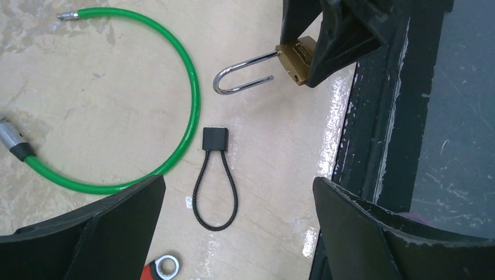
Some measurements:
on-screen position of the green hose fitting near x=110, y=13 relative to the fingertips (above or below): above
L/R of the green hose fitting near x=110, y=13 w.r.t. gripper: left
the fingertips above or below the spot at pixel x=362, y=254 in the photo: above
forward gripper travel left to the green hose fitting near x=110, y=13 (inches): 12.6
